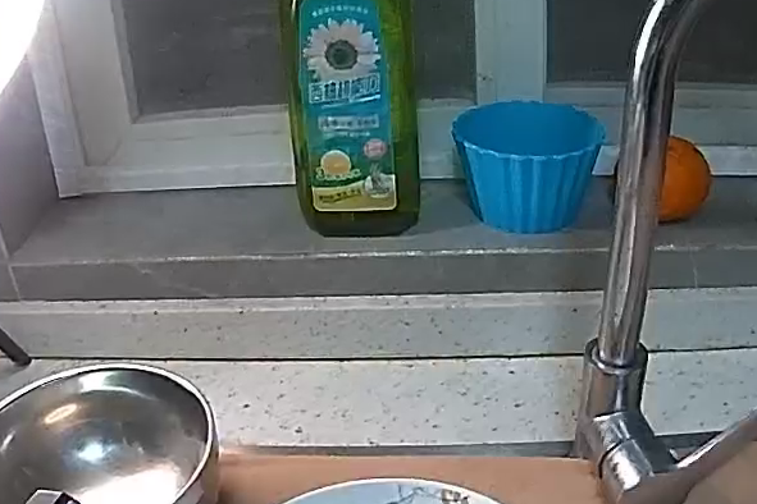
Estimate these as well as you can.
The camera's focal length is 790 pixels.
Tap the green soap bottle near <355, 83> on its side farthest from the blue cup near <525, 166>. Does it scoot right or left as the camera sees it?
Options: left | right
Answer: right
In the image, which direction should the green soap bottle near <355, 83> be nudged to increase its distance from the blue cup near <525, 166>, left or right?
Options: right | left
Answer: left
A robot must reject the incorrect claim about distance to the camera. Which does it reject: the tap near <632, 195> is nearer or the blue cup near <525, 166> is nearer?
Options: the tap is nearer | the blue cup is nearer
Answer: the blue cup is nearer
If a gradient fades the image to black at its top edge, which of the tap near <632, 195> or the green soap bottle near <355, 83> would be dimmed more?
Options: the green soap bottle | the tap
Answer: the green soap bottle
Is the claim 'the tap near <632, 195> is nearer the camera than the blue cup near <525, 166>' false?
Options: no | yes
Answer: no
